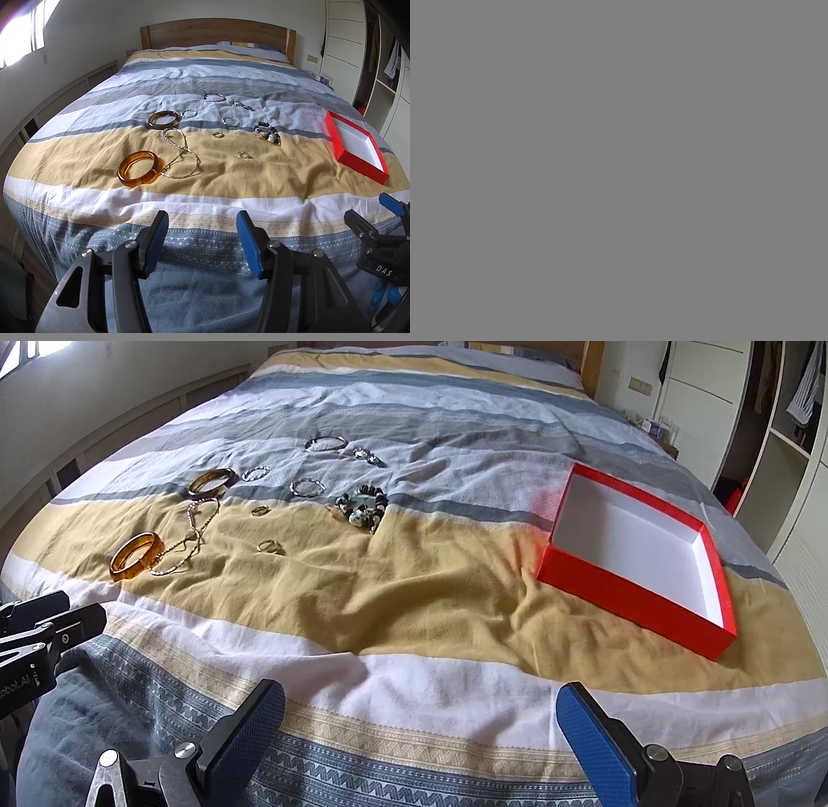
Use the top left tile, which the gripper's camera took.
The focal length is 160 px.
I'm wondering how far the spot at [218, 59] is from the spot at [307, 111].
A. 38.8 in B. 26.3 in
A
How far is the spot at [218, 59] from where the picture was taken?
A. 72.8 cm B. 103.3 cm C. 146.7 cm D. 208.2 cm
B
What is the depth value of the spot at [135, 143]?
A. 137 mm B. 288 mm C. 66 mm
B
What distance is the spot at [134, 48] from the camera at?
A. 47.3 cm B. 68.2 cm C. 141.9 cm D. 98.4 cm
C
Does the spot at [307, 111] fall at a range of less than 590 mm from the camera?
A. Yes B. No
A
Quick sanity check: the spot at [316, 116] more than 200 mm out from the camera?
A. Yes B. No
A
